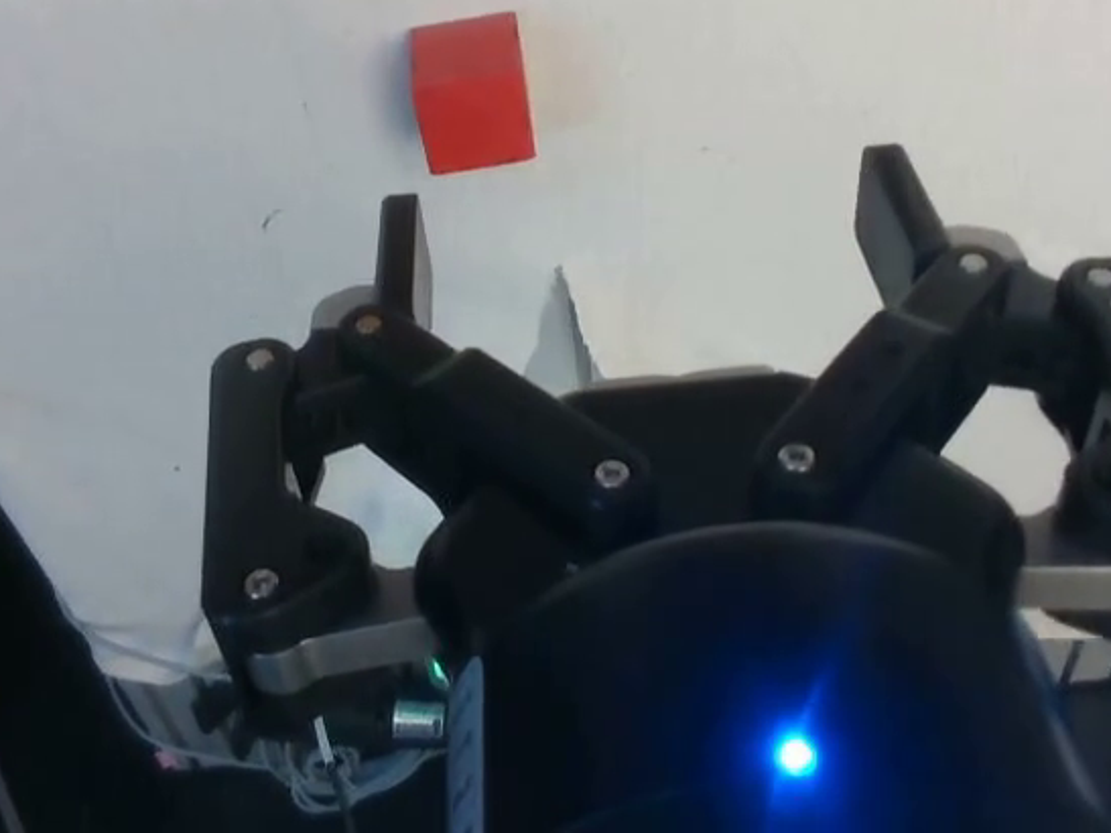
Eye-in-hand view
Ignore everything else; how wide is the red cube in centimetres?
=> about 5.0 centimetres
